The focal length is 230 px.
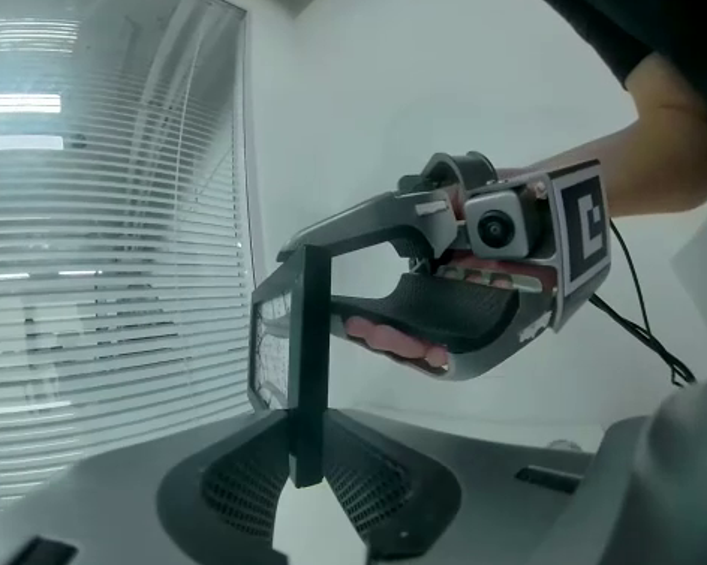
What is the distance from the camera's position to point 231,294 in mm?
436

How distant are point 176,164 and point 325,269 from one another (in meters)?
0.502

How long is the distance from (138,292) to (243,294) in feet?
0.707

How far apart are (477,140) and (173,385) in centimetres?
82.8

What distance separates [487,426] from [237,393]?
22.37 inches

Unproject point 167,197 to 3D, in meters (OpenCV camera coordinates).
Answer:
(-0.364, -0.181, 0.347)

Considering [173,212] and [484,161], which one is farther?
[173,212]

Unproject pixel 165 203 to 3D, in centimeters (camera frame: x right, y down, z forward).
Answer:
(-36.4, -16.7, 34.4)

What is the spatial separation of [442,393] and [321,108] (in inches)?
35.84

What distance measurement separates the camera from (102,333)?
0.223m

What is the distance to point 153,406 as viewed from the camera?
0.265 metres

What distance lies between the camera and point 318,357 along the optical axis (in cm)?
10.6

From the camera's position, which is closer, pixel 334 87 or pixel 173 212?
pixel 173 212

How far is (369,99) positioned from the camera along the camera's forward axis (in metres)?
0.600

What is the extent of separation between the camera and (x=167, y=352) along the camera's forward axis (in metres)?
0.309

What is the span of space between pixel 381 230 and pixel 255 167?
20.36 inches

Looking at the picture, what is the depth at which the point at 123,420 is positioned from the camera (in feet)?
0.708

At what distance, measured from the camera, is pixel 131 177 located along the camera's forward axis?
0.936ft

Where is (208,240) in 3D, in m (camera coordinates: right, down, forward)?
(-0.300, -0.094, 0.412)

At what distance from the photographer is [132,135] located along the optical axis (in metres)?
0.285

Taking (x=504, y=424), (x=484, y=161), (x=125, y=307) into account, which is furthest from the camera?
(x=504, y=424)

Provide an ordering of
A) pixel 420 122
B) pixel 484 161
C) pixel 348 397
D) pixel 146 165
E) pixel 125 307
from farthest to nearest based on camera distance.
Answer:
1. pixel 348 397
2. pixel 420 122
3. pixel 146 165
4. pixel 125 307
5. pixel 484 161

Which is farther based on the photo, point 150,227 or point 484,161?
point 150,227
